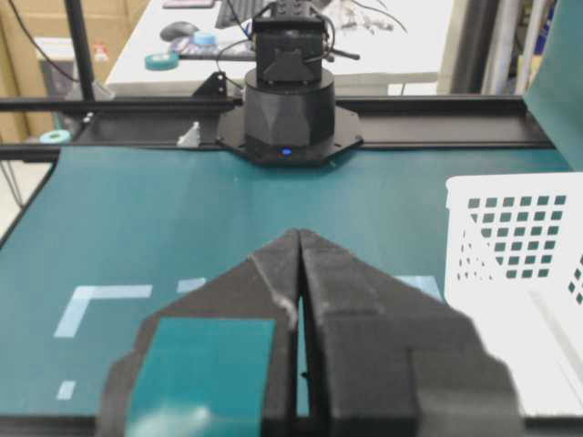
In the actual world, pixel (158, 188) is how far from pixel (279, 98)? Answer in a sentence.
=> That's roughly 19.2 cm.
Could you estimate how far pixel (279, 98) is from the camera? Tell me briefly.
=> Approximately 75.8 cm.
Give me the range from the camera to pixel (216, 156). Answer in a sentence.
=> Its depth is about 81.3 cm.
How far is pixel (256, 37) from me, looking through this camera? Tell me briefly.
=> Roughly 74.3 cm.
